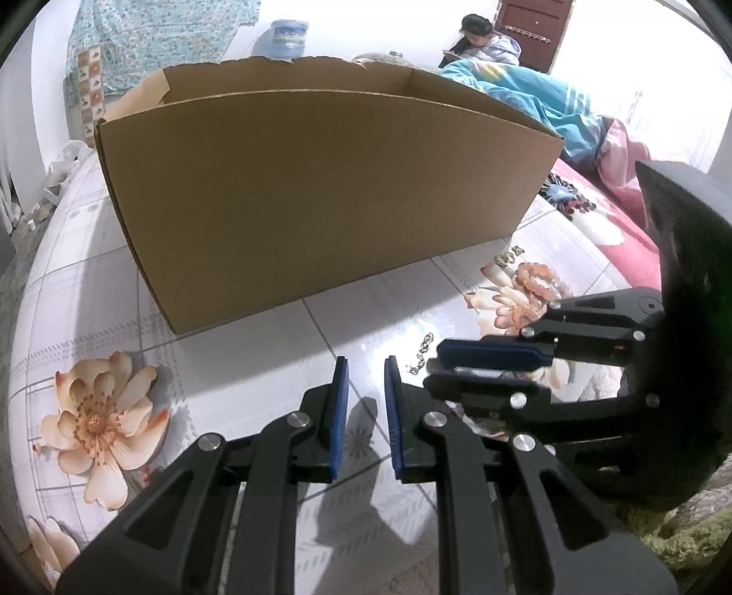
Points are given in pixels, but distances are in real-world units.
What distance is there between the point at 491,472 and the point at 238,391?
112 mm

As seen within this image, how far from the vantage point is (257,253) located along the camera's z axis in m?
0.120

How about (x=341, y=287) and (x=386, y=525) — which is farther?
(x=341, y=287)

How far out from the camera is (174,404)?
4.26 inches

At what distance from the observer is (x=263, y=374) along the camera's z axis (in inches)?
5.14

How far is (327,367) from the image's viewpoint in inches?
5.54

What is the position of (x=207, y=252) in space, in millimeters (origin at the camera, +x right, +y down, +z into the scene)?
(-65, -18, 105)

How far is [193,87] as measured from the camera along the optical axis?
18.0 cm

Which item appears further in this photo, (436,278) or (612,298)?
(436,278)

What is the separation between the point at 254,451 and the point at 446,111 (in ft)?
0.474

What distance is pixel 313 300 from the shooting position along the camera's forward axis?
164mm

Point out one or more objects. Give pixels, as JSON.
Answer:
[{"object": "chain", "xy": [421, 353]}, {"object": "printed flower", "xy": [99, 419]}]

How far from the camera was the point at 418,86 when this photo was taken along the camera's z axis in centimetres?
28.4

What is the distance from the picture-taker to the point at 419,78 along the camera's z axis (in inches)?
10.90

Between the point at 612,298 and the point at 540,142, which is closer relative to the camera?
the point at 612,298

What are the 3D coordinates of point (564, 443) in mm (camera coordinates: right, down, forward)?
(72, 54, 77)

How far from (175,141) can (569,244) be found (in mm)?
352

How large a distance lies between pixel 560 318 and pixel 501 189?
104mm
